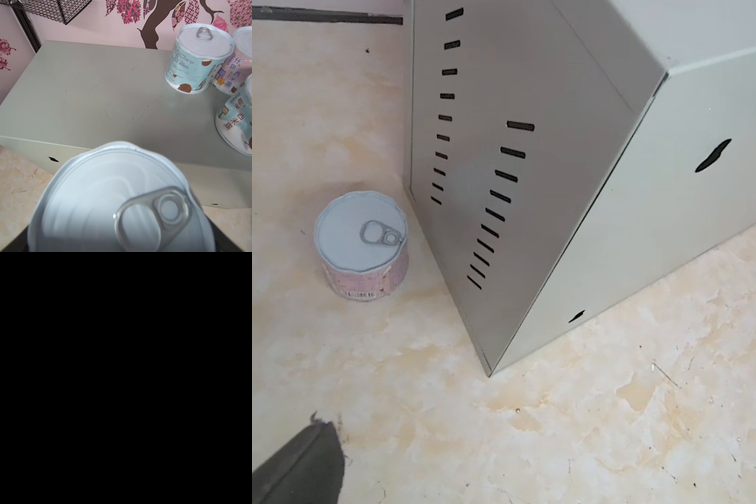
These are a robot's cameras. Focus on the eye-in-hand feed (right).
What would you say the width of the pale-pink can at (361, 249) is? I need it in cm. Roughly is fine. Leave out the unit. -> 7
